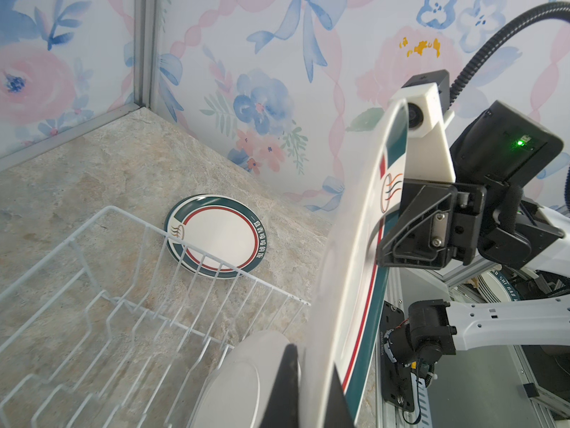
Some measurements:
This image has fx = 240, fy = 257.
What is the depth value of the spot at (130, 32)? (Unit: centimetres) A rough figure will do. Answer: 54 centimetres, roughly.
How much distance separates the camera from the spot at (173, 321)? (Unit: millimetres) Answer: Roughly 358 millimetres.
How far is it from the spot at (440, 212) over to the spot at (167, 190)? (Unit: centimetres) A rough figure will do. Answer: It's about 48 centimetres.
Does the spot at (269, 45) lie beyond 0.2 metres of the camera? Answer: Yes.
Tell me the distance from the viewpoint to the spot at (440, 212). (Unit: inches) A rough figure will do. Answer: Maybe 7 inches.
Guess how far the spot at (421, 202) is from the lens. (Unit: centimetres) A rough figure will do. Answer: Close to 18 centimetres.
